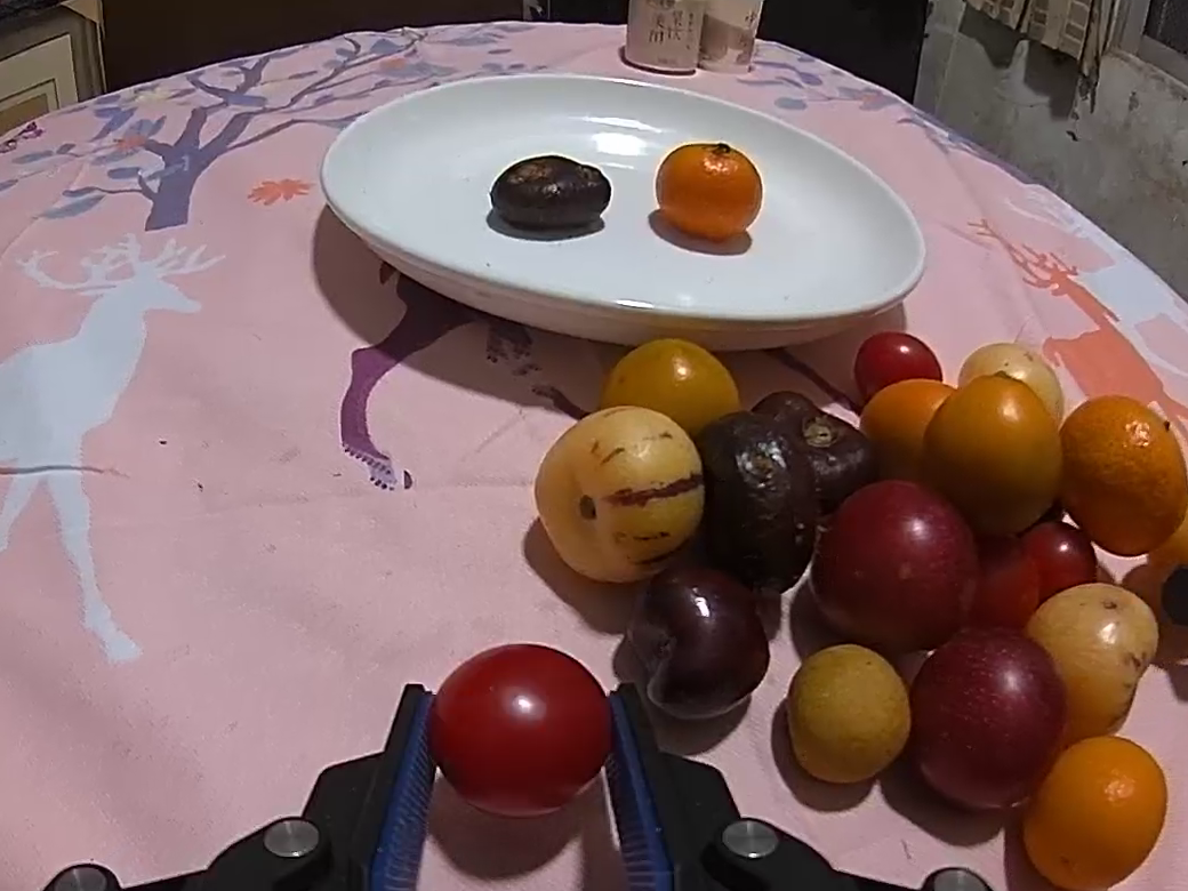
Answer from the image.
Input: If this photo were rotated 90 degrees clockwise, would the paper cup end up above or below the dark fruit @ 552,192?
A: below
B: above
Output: A
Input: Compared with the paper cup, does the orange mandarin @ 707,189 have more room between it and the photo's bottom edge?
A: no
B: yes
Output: A
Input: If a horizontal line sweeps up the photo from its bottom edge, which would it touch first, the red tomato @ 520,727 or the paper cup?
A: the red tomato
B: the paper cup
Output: A
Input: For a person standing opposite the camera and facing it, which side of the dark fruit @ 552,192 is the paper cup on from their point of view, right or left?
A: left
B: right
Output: A
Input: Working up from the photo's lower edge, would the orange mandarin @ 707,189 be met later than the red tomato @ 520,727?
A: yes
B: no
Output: A
